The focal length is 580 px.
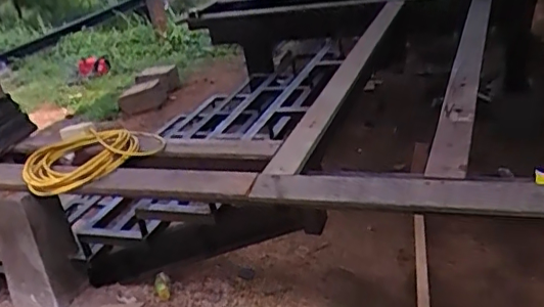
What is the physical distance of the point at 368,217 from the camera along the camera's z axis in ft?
7.764

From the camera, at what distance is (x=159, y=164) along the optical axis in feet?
5.514

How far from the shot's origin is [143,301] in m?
2.127

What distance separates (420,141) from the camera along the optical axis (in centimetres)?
269.8

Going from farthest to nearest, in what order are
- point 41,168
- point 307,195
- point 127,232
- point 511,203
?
point 127,232 → point 41,168 → point 307,195 → point 511,203

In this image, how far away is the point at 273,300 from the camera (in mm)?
2082

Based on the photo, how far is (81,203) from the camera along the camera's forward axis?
9.208 ft

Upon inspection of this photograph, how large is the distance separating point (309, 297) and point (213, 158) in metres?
0.740

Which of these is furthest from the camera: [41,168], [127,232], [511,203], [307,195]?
[127,232]

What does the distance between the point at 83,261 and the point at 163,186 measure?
0.837 m

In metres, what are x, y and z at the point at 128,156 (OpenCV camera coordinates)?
(-0.411, 0.007, 1.661)

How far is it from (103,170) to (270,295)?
2.583ft

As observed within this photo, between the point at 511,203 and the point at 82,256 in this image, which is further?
the point at 82,256

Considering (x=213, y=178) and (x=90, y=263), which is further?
(x=90, y=263)

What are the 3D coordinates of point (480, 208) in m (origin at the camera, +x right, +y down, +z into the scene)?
(0.444, 0.117, 1.239)

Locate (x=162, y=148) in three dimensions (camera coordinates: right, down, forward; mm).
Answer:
(-326, -14, 1722)

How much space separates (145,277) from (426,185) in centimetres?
119.9

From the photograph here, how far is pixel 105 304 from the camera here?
213.2 centimetres

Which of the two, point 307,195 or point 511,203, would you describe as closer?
point 511,203

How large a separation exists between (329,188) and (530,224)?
45.33 inches

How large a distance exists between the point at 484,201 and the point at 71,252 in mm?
1571

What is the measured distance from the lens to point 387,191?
130.3 centimetres

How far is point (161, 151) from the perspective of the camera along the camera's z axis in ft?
5.644
